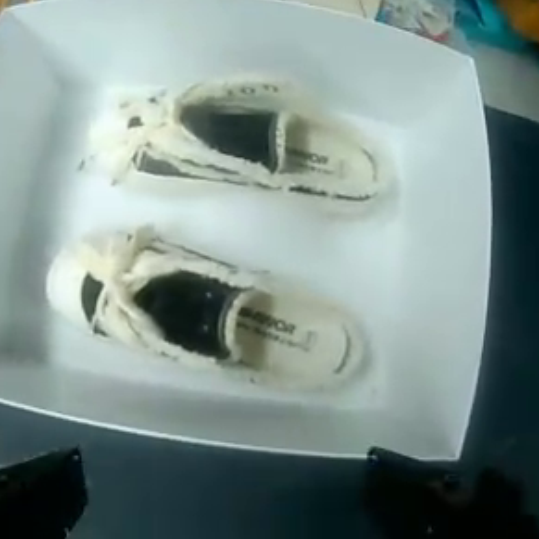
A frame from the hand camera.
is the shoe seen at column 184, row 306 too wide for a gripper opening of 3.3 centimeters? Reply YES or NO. YES
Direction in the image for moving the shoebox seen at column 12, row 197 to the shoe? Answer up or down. Down
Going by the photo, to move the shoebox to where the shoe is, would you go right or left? Right
